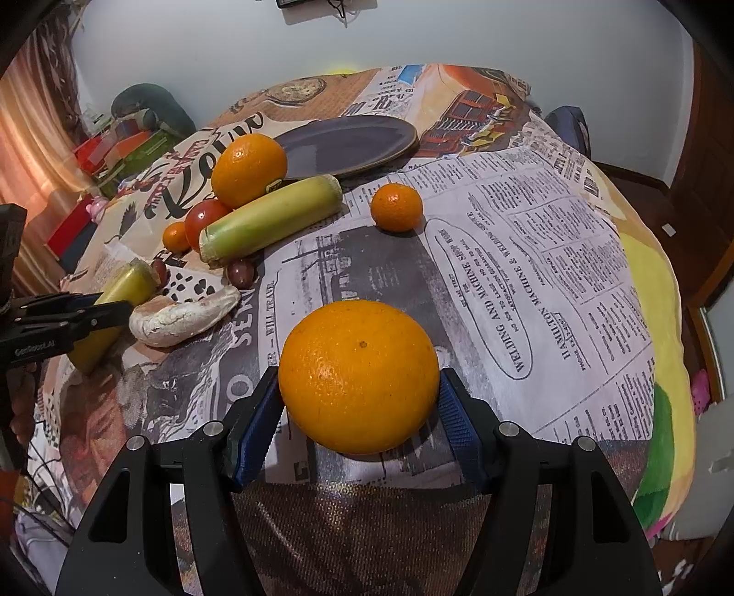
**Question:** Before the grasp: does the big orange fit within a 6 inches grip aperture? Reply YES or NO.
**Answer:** YES

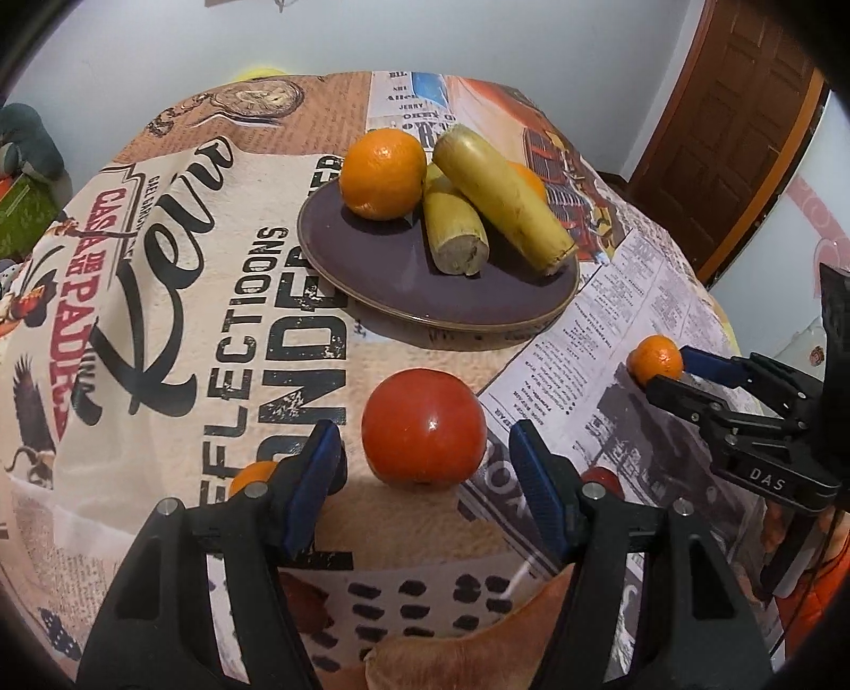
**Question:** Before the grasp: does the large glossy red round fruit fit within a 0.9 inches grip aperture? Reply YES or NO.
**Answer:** NO

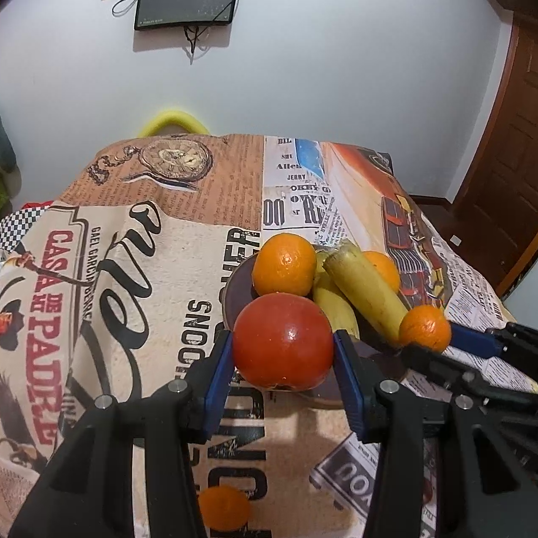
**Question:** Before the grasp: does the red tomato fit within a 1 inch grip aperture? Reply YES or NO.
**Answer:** NO

